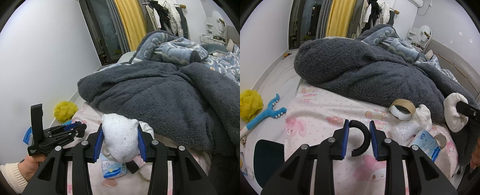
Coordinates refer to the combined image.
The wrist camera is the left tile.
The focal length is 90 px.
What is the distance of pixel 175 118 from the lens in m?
0.163

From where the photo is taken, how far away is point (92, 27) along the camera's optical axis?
5.547 feet

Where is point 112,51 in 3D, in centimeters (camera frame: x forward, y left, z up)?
(221.8, 21.1, 133.6)

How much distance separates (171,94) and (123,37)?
181.0 centimetres

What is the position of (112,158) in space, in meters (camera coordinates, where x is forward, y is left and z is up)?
(0.104, 0.010, -0.075)

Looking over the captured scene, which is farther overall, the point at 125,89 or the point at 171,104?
the point at 125,89

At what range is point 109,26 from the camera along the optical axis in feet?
6.845

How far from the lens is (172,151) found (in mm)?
63

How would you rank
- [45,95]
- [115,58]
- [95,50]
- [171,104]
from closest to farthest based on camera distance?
[171,104] → [45,95] → [95,50] → [115,58]

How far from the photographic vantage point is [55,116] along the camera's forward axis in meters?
1.005

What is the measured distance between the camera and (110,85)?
1.033 feet

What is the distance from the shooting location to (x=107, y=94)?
0.292 m

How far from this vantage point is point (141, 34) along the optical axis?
1427 mm

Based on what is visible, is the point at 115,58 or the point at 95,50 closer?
the point at 95,50

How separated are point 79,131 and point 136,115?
153 mm

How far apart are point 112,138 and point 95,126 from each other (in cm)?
19.4

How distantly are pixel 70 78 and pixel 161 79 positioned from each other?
146.8cm
